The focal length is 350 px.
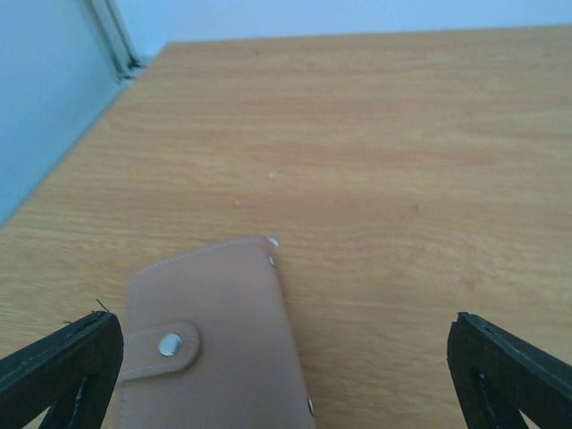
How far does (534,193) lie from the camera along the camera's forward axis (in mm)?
214

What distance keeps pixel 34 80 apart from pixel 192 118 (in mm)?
178

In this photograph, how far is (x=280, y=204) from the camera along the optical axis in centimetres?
23.3

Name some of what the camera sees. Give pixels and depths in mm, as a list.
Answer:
- closed tan wallet [214, 339]: 155 mm

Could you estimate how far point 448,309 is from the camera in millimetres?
171

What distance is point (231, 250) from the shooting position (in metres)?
0.19

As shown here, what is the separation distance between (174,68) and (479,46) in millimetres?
326

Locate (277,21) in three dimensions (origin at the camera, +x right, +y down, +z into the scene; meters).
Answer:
(-0.007, -0.225, 0.411)

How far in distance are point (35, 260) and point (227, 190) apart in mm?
131

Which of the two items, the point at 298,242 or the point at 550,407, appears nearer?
the point at 550,407

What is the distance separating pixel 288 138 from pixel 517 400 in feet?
0.78

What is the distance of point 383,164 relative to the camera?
248mm

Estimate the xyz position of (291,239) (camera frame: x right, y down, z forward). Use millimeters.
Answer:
(5, 17, 212)

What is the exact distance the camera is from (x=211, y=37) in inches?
17.21

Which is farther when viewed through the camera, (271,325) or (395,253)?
(395,253)

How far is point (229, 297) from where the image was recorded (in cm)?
16.8

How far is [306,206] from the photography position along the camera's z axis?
0.23 metres

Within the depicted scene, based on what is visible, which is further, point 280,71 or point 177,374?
point 280,71
